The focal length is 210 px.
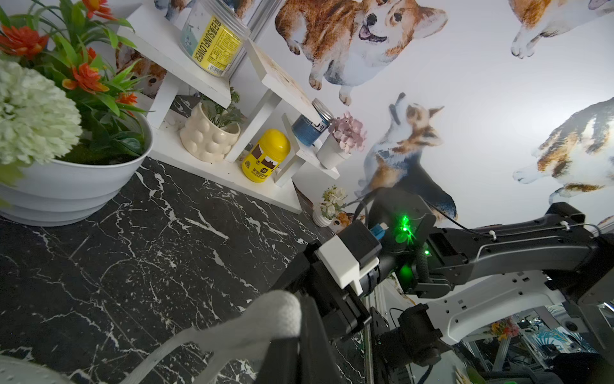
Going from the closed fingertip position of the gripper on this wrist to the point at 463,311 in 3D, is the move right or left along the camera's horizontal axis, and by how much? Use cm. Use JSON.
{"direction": "right", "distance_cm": 32.2}

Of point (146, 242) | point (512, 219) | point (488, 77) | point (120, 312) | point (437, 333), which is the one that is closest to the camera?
point (120, 312)

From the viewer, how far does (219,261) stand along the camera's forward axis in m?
0.349

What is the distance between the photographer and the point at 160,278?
0.273 metres

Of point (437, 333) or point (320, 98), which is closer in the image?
point (437, 333)

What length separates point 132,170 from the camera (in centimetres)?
22.1

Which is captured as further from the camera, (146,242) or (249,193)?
(249,193)

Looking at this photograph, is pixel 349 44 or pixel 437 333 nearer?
pixel 437 333

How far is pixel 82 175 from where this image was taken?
0.182 meters

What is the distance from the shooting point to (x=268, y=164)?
19.69 inches

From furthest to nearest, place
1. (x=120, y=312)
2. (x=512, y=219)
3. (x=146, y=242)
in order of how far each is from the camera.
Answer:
(x=512, y=219) > (x=146, y=242) > (x=120, y=312)

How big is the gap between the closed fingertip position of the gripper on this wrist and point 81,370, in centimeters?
23.4

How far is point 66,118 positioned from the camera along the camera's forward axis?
0.489ft

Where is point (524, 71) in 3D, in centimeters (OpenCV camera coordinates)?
(55.7, -26.8, 53.0)

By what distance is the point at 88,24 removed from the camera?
179 mm

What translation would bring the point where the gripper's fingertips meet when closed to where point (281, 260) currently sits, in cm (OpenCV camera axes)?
(-4.0, 9.4, 35.8)

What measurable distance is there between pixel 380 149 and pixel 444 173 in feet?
0.657

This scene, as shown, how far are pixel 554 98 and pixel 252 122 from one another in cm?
74.2

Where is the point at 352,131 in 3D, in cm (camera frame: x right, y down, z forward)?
(11.0, -11.1, 45.4)

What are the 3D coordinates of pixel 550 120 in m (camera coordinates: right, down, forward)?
(0.639, -0.160, 0.547)

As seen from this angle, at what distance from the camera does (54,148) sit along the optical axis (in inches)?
5.93

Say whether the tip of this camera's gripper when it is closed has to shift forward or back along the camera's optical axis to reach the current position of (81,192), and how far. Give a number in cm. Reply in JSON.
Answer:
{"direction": "forward", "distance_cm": 10.1}

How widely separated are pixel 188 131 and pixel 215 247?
21.8 cm

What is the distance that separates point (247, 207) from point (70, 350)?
319 mm

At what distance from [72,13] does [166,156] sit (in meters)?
0.236

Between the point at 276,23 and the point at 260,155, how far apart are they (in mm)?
400

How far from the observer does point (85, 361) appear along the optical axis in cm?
19.1
